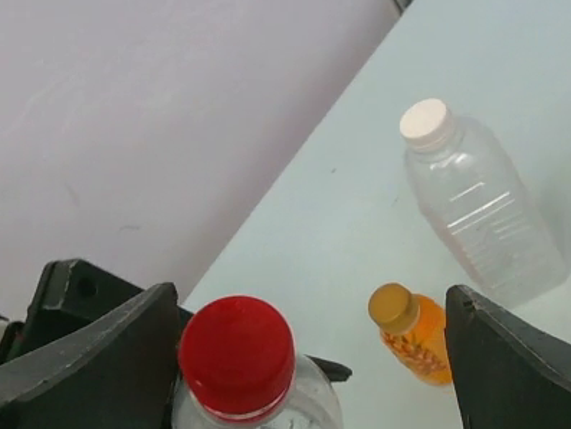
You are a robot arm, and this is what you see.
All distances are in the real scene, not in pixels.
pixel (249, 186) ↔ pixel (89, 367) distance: 83.8cm
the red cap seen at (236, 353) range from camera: 15.3cm
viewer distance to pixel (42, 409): 7.9cm
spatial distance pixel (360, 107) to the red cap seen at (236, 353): 74.9cm
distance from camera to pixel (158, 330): 13.4cm
